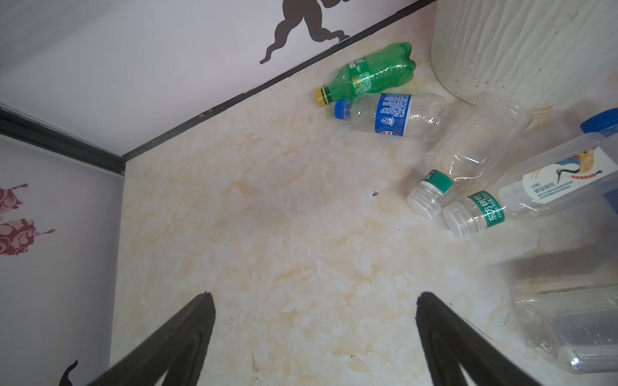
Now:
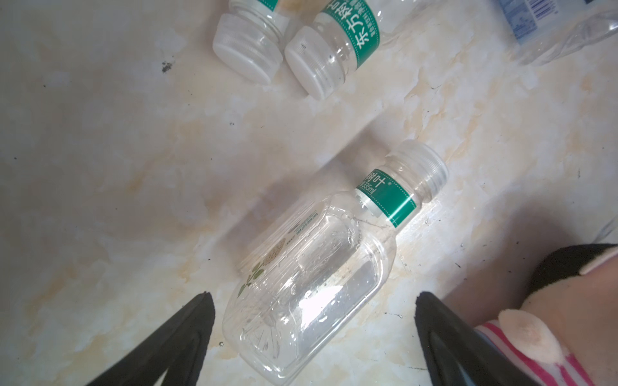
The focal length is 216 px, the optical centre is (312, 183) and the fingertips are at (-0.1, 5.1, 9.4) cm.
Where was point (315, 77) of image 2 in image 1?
[459, 226]
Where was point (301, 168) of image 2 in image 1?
[433, 269]
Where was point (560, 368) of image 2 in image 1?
out of view
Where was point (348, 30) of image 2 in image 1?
[484, 212]
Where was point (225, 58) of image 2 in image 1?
[411, 204]
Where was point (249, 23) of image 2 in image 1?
[429, 194]
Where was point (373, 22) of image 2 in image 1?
[500, 211]
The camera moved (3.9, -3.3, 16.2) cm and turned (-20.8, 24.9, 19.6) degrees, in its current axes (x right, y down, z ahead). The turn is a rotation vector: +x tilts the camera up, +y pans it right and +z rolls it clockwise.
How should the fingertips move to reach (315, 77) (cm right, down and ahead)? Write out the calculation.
Match in image 1: (459, 226)
Lens distortion: small, but non-square pixels can throw off triangulation
Depth ≈ 13.0 cm
Right of the camera ≈ 0.2 cm
Down from the camera ≈ -6.0 cm
From the fingertips = (right, down, depth) - fingertips = (0.2, -6.0, 13.0) - (-0.1, 5.1, 9.4) = (0.3, -11.1, 3.6) cm
Would closing now pinch that exact spot? no
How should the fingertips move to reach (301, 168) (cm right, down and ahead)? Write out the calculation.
Match in image 1: (433, 269)
Lens distortion: small, but non-square pixels can throw off triangulation
Depth ≈ 17.3 cm
Right of the camera = (x - centre x) · depth / focal length = (301 - 312) · 17.3 / 216 = -0.9 cm
Down from the camera = (y - centre y) · depth / focal length = (168 - 183) · 17.3 / 216 = -1.2 cm
From the fingertips = (right, down, depth) - fingertips = (-0.9, -1.2, 17.3) - (-0.1, 5.1, 9.4) = (-0.8, -6.3, 7.9) cm
Would closing now pinch that exact spot? no
